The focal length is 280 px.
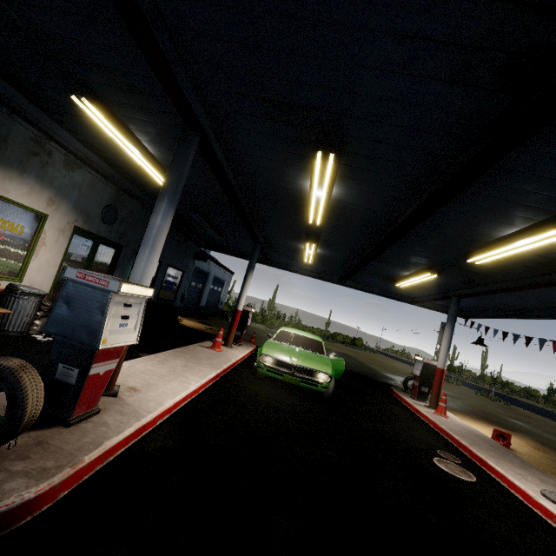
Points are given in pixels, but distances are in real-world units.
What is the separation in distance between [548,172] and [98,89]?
240 inches

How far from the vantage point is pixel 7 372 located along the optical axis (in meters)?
2.13

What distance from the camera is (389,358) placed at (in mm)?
44594

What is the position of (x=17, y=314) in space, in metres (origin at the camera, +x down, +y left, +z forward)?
(0.71, 5.13, 5.48)

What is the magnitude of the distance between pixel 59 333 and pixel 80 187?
552 centimetres

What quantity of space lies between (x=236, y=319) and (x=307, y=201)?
5.53m

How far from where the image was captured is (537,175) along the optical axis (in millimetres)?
3342

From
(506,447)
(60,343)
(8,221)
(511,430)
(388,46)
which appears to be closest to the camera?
(388,46)

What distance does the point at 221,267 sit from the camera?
21.7 meters

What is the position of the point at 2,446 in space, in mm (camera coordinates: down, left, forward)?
(1385, 2261, 2279)

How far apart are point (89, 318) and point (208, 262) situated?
16.5 m

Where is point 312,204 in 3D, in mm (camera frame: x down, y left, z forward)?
(-1452, -679, 5500)

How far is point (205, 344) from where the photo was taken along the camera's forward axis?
30.2 ft

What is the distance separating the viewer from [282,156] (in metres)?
4.52

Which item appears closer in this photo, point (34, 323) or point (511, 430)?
point (34, 323)

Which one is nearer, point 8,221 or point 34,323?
point 8,221

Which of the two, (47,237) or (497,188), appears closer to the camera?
(497,188)

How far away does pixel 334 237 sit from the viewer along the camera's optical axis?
25.5ft

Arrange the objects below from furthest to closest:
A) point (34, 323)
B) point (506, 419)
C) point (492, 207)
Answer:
point (506, 419), point (34, 323), point (492, 207)

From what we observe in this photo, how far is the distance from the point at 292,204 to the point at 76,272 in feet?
14.8

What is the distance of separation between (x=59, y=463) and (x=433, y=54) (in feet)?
15.1

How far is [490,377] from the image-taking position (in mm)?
50781

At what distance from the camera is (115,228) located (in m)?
8.28
